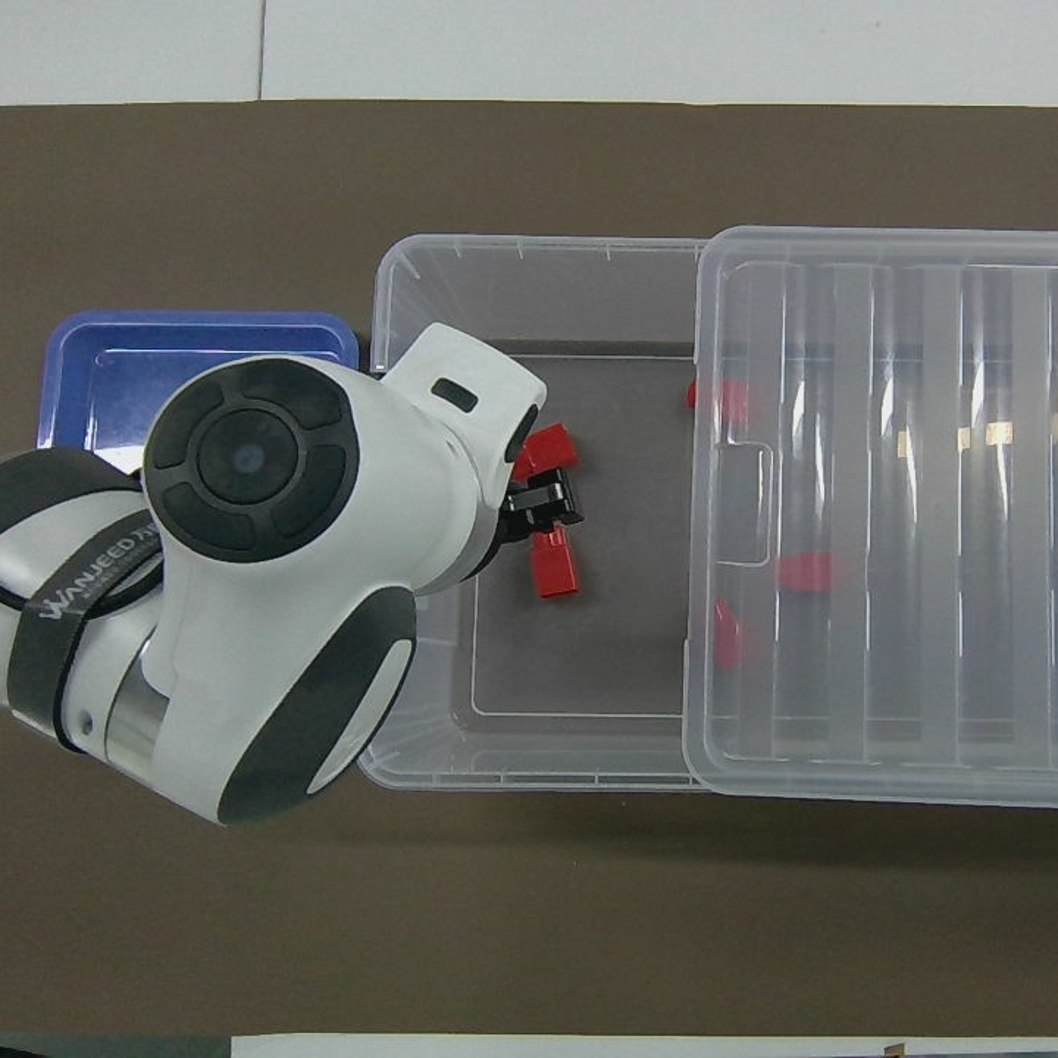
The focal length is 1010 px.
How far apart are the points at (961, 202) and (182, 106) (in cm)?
70.0
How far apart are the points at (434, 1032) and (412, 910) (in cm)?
9.9
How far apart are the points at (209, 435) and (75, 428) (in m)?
0.641
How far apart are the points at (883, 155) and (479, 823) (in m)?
0.675
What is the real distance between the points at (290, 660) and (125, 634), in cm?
5.9
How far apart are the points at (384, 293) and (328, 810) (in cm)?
42.8
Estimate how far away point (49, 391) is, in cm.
84.6
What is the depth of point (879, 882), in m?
0.820
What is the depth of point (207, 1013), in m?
0.807
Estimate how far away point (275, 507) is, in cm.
32.2
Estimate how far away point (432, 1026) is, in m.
0.813
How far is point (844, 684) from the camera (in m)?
0.673
